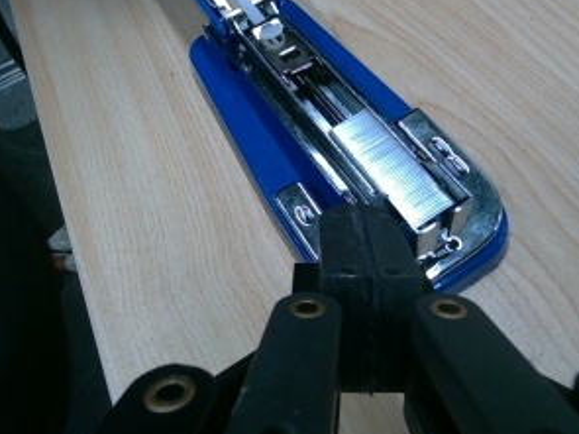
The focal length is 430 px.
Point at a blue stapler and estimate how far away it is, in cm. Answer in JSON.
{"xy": [336, 144], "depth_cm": 11.2}
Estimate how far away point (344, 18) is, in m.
0.178
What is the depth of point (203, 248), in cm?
14.0
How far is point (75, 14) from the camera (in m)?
0.206
